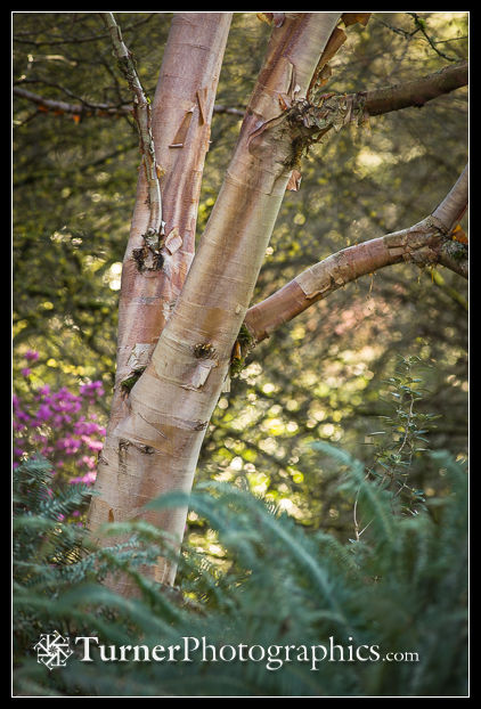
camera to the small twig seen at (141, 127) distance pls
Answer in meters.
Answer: ~1.954 meters
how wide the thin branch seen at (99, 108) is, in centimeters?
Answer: ~3.5 centimeters
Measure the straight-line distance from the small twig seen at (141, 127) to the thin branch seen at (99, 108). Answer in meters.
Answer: ~1.137 meters
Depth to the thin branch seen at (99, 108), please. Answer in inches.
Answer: ~119.0 inches
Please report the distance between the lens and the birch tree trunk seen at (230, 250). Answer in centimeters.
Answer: ~172.5 centimeters
